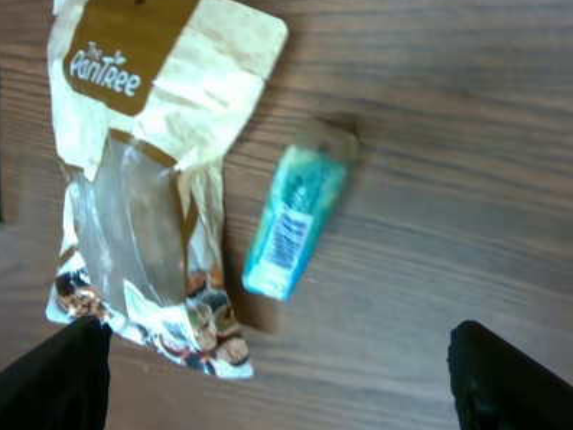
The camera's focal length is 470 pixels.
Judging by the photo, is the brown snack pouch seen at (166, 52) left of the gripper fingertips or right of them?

left

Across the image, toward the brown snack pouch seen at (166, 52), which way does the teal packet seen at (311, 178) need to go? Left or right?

left

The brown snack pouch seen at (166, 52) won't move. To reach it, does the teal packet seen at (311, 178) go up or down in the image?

up

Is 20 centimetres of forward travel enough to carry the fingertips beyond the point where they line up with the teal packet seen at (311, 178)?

yes

